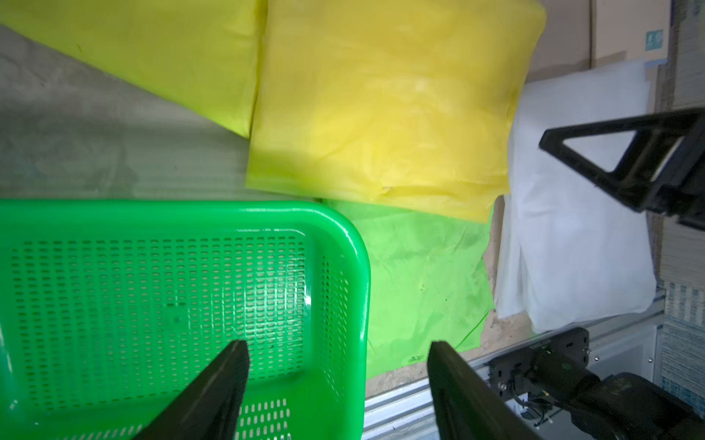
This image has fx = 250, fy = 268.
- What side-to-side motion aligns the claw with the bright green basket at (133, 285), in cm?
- Left by 21.9 cm.
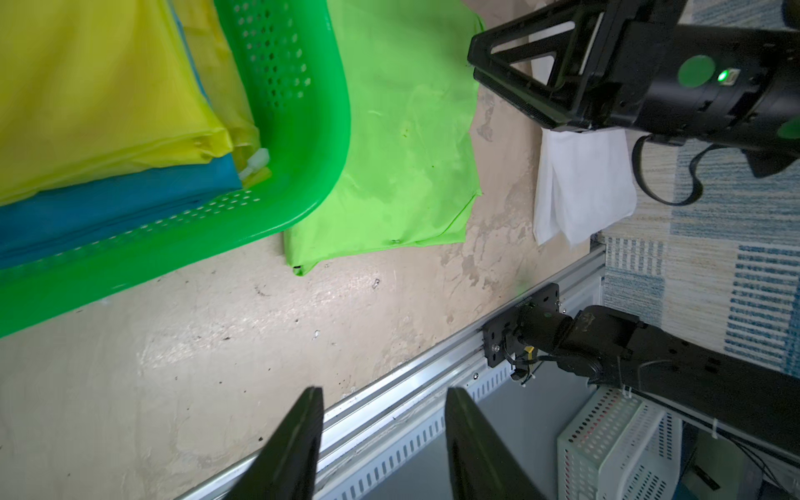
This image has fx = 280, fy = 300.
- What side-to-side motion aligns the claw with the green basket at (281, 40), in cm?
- Left by 6.7 cm.
